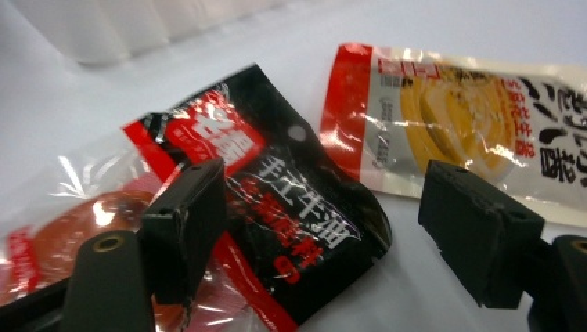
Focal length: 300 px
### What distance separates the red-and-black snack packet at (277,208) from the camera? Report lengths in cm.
The depth is 11 cm.

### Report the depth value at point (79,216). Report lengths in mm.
About 107 mm from the camera.

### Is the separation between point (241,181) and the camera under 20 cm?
Yep.

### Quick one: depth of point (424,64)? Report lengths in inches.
It's roughly 6 in from the lens.

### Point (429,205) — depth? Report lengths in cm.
9 cm.

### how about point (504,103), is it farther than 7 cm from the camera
Yep.

